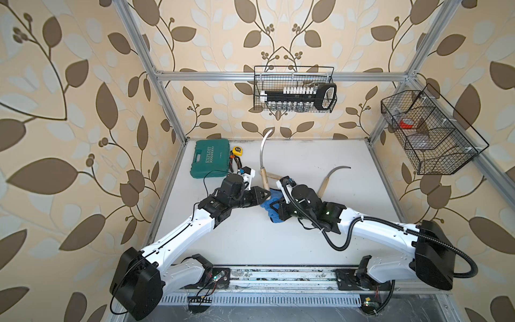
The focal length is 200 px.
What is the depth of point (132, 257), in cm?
41.8
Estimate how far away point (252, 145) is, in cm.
122.6
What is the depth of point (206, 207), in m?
0.575
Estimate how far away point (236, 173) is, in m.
0.653
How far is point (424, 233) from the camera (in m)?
0.468
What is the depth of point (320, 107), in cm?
89.5
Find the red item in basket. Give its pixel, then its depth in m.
(402, 125), 0.828 m
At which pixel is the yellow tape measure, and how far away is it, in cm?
(237, 150), 114.6 cm
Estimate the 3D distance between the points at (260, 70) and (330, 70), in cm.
32.1
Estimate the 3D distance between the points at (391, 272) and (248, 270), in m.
0.495
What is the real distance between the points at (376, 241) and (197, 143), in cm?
99.3
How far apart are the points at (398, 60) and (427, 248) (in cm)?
83.5
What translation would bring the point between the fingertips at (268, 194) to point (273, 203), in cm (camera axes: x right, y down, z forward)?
2.0, 3.0, -2.9
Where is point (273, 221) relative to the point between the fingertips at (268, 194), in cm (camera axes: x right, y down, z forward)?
1.9, 11.4, 2.3
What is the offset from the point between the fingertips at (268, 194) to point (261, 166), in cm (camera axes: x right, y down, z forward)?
-2.9, -11.0, 3.3
